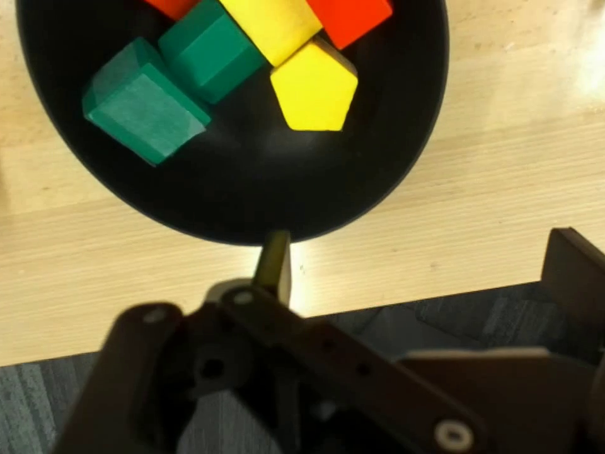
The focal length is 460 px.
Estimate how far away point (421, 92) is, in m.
0.22
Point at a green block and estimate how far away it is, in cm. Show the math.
Pixel: (146, 120)
Edge pixels: (109, 135), (173, 82)
Size in the image = sqrt((173 - 109)**2 + (135 - 82)**2) = 83 px
Physical size ~ 3.9 cm
Depth = focal length * physical size / size in the image = 460 * 3.9 / 83 = 21.6 cm
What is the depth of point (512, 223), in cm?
30.6
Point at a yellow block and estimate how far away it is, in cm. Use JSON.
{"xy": [270, 25], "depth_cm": 21.0}
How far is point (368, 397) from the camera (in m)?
0.07
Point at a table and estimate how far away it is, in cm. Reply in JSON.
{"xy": [478, 242], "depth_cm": 31.4}
